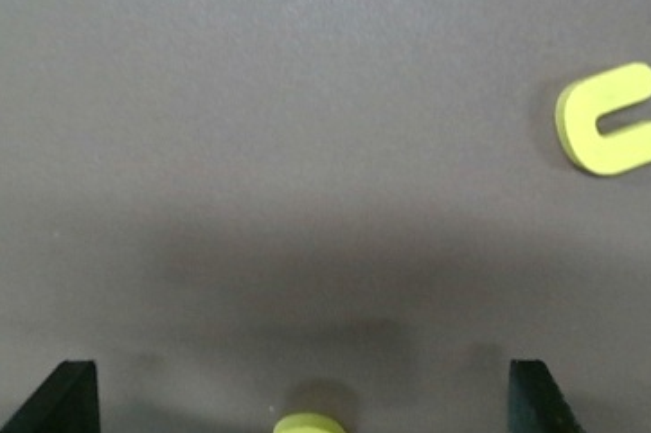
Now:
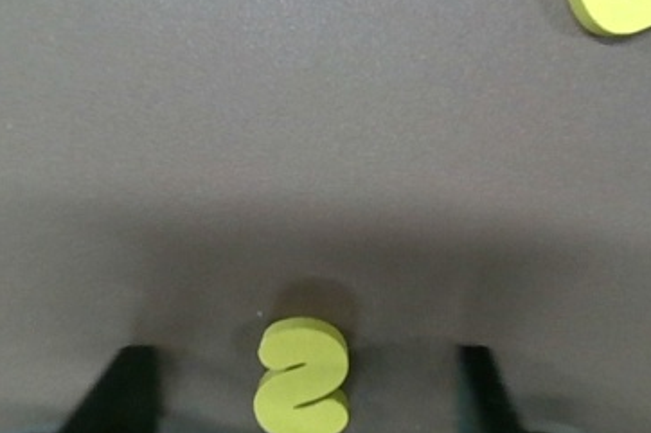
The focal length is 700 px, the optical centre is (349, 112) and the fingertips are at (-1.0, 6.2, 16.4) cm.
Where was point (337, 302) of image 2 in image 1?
[340, 400]
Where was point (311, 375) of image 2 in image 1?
out of view
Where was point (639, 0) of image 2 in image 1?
[622, 145]
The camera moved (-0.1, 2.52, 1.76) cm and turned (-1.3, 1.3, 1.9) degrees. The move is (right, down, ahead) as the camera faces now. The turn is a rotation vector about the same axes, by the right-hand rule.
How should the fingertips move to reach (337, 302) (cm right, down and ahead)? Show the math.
Same point in image 1: (340, 400)
Lens distortion: small
With the camera's turn undone = (340, 400) rotated by (1.3, -1.3, -1.9) degrees = (333, 382)
Disparity in y = 382 − 302 = 80 px
Pixels from centre = 382 − 112 = 270 px
Depth = (focal length × move down − pixels from centre × move ahead) / disparity = (700 × 2.52 − 270 × 1.76) / 80 = (1764 − 475.2) / 80 = 1288.8 / 80 = 16.1 cm
Right of the camera = (x − centre x) × depth / focal length = (337 − 349) × 16.1 / 700 = -0.3 cm
Down from the camera = (y − centre y) × depth / focal length = (302 − 112) × 16.1 / 700 = 4.4 cm
Offset = (right, down, depth) − fingertips = (-0.3, 4.4, 16.1) − (-1.0, 6.2, 16.4) = (0.7, -1.8, -0.3) cm
Between the fingers? no
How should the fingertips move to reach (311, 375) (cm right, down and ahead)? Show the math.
Same point in image 1: out of view, so can't triangulate
Depth by eye ≈ 15.0 cm
Right of the camera = (x − centre x) × depth / focal length = (311 − 349) × 15.0 / 700 = -0.8 cm
Down from the camera = (y − centre y) × depth / focal length = (375 − 112) × 15.0 / 700 = 5.6 cm
Offset = (right, down, depth) − fingertips = (-0.8, 5.6, 15.0) − (-1.0, 6.2, 16.4) = (0.2, -0.6, -1.4) cm
Between the fingers? yes
